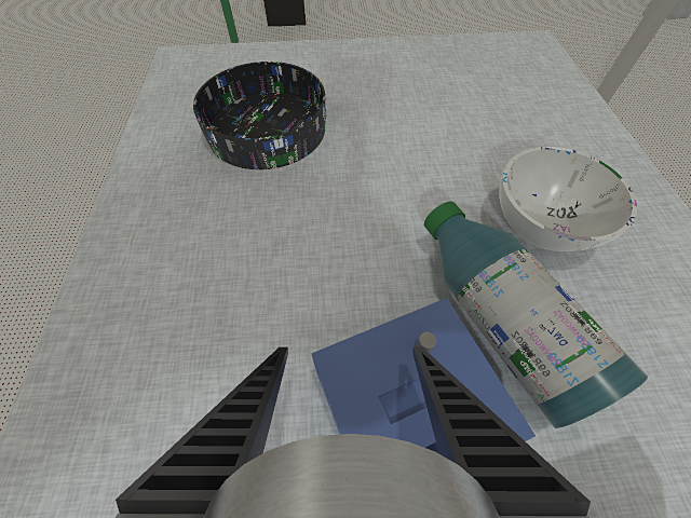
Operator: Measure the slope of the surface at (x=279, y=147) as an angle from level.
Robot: 88°
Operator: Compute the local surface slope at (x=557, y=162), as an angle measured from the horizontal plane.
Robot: 75°
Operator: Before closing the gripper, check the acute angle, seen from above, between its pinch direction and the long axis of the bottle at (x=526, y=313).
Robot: 63°
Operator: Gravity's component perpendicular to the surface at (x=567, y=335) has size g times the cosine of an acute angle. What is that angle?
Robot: 13°
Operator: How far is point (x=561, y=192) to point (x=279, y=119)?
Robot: 11.7 in
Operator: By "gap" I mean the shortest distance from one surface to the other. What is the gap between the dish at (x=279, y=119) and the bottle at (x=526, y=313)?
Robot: 5.9 in
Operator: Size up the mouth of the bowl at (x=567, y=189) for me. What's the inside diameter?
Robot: 3.7 in
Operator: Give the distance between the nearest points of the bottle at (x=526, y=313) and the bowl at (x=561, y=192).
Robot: 0.7 in
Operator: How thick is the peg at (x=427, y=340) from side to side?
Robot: 0.4 in
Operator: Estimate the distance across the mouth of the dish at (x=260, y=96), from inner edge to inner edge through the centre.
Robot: 5.1 in
